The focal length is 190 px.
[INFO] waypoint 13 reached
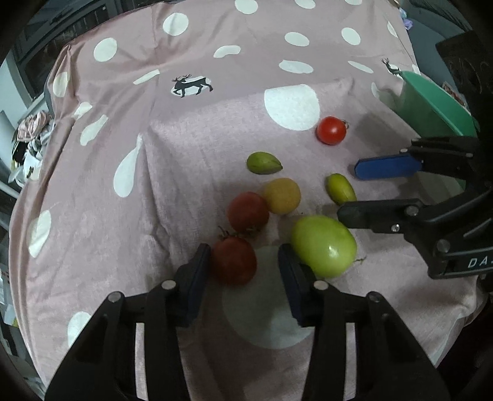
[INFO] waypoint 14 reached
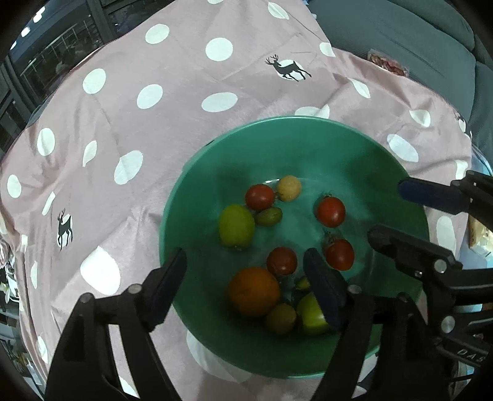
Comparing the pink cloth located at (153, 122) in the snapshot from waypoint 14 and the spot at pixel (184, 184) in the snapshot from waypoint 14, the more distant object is the pink cloth located at (153, 122) in the snapshot from waypoint 14.
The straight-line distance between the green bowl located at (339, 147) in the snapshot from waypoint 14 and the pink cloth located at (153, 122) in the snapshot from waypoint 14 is 33 cm.
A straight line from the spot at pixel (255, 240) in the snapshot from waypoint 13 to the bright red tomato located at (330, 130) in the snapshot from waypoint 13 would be 13 cm long.
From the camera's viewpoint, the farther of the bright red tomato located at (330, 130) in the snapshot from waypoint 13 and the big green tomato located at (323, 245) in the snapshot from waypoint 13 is the bright red tomato.
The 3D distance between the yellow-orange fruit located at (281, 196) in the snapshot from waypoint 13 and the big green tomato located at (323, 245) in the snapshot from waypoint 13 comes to 5 cm.
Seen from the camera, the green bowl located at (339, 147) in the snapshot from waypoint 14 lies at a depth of 17 cm.
